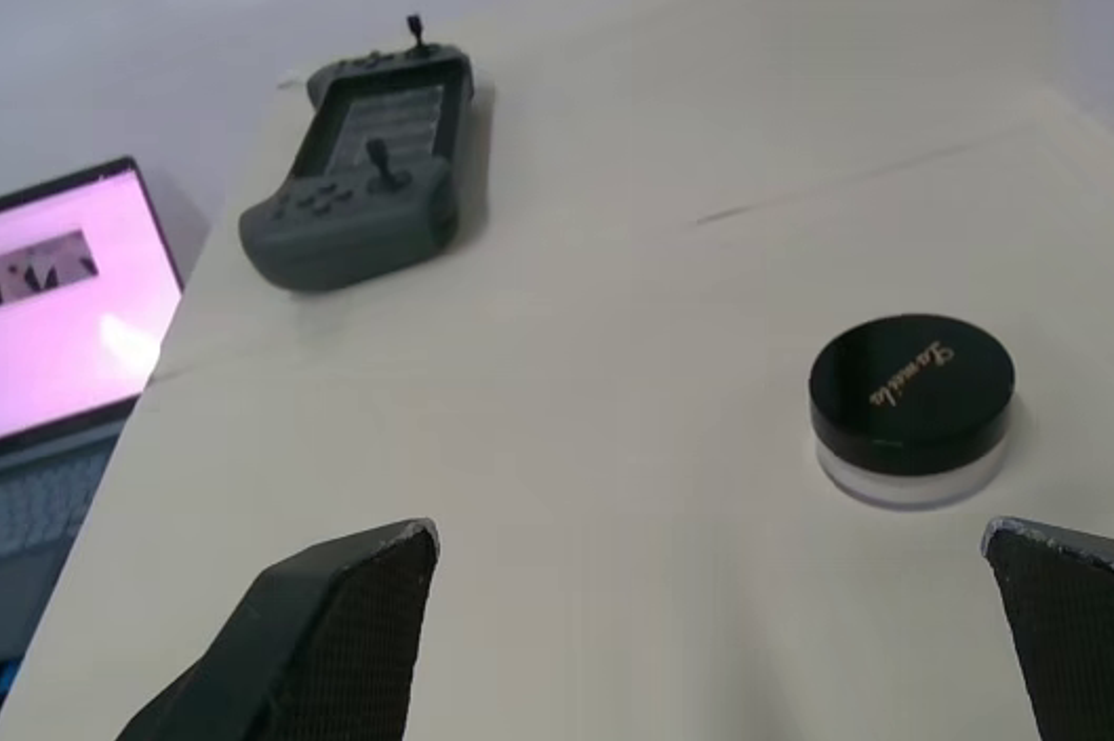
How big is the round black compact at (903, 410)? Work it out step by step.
True size: about 4.9 cm
Edge pixels: (811, 410), (1007, 410)
Size in the image = 1007 - 811 = 196 px
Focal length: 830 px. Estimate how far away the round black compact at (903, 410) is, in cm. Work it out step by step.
Depth = focal length * true size / size in the image = 830 * 4.9 / 196 = 20.8 cm
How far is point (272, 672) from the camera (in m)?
0.06
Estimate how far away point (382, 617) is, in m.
0.08
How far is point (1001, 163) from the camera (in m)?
0.32
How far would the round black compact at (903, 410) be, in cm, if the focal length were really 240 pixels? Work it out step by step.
Depth = focal length * true size / size in the image = 240 * 4.9 / 196 = 6.0 cm
